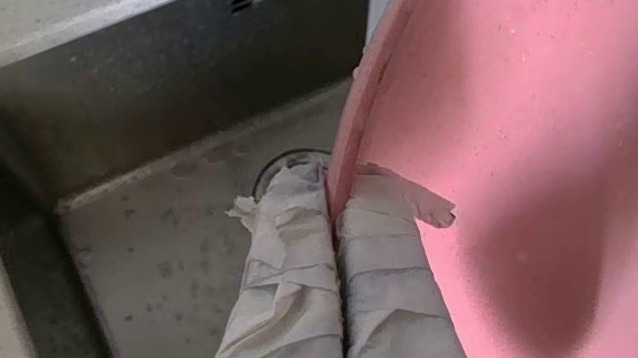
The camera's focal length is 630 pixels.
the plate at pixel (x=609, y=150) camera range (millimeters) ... 172
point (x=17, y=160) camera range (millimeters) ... 509
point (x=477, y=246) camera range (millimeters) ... 160
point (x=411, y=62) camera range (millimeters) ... 130
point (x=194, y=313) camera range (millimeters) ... 573
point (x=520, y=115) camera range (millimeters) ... 153
